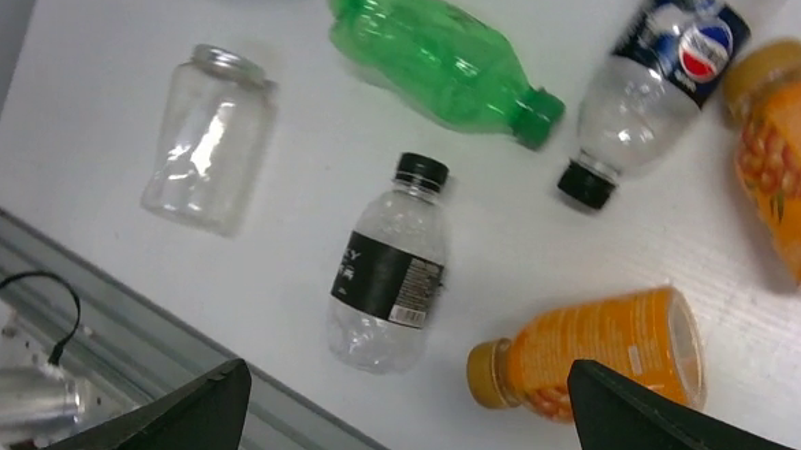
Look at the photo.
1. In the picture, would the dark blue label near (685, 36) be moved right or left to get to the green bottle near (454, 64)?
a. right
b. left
b.
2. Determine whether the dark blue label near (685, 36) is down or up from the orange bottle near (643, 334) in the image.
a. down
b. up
b.
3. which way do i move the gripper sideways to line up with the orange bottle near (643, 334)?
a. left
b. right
b.
